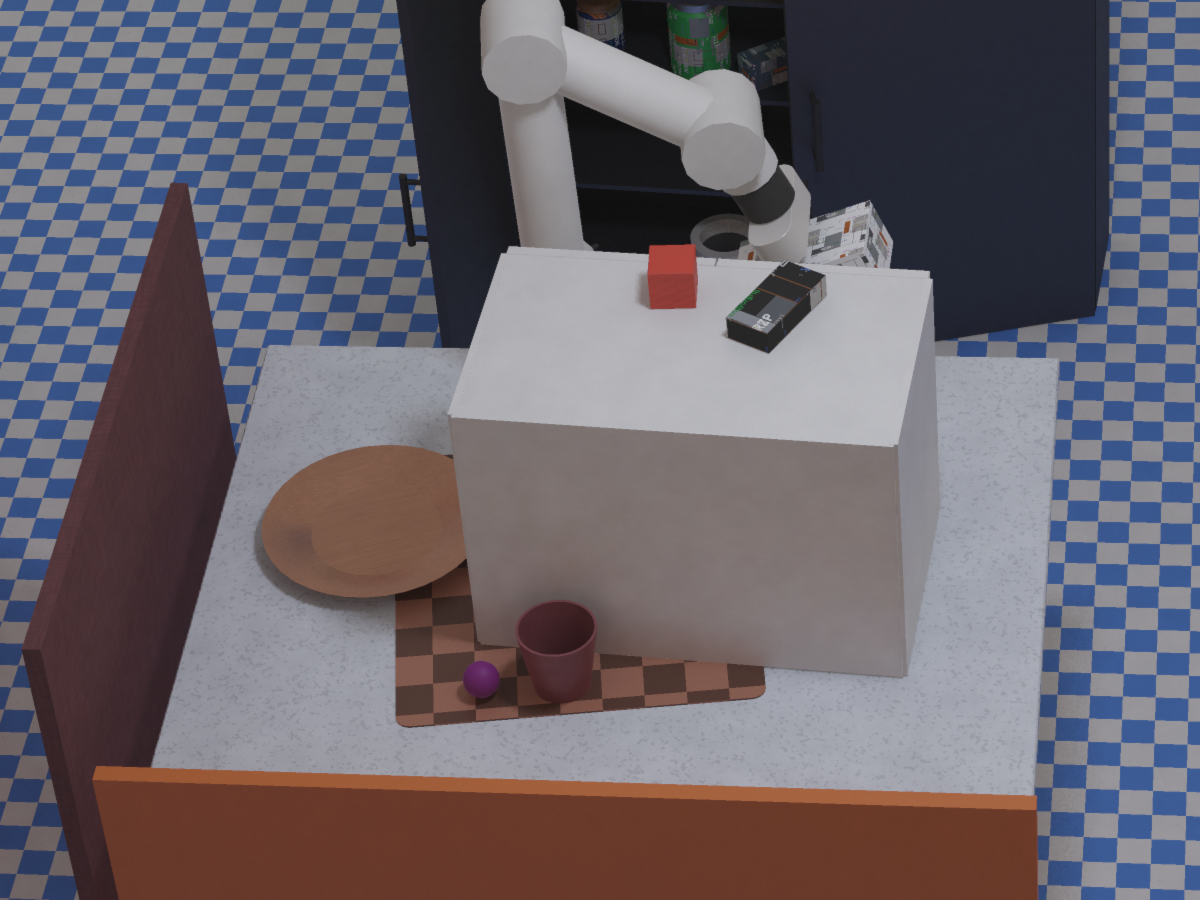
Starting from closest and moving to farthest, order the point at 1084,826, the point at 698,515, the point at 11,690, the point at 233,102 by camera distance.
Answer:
the point at 698,515 → the point at 1084,826 → the point at 11,690 → the point at 233,102

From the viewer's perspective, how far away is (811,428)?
4306 millimetres

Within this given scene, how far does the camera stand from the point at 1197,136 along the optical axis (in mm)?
6170

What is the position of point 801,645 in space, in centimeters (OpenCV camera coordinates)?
(21.5, 20.9, 448.5)

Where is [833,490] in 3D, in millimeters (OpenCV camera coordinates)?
(241, 42, 4329)

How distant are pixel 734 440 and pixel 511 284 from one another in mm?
358

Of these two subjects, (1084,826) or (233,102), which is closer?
(1084,826)

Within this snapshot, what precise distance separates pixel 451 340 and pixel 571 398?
124.9cm

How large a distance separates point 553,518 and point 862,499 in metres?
0.336

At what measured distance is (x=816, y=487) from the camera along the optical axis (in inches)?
170.50

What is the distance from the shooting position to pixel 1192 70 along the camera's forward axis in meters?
6.294

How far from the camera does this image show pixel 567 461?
4373 mm

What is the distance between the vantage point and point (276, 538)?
4.708 metres

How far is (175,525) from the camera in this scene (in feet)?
15.886

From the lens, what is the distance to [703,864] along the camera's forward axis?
4255 millimetres

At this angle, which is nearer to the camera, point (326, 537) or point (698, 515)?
point (698, 515)

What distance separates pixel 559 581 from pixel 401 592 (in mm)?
217
